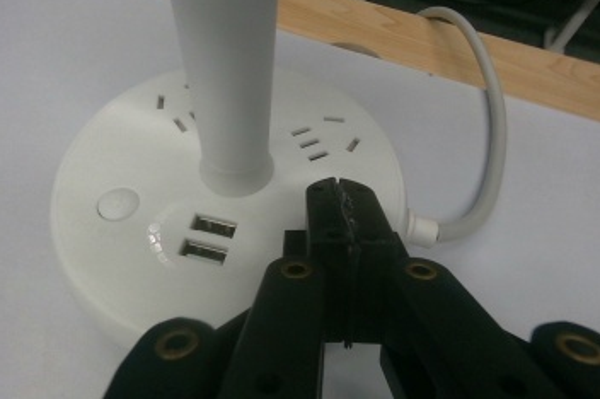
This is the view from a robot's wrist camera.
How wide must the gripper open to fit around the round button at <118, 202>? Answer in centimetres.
1.3 cm
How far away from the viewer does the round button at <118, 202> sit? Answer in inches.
4.5 in
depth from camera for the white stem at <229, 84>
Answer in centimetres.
8.8 cm
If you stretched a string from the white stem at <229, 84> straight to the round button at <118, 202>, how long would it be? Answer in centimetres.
5.6 cm
